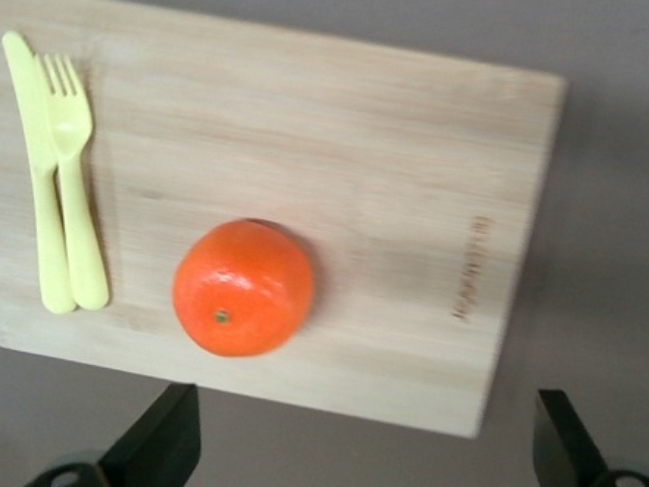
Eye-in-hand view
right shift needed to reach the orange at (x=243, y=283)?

No

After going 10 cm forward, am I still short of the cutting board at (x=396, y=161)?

Yes

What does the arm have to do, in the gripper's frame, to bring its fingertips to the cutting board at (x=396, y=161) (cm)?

right by 0.6; up by 7.3; forward by 16.8

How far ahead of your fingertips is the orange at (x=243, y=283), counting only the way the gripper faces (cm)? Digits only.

13.7

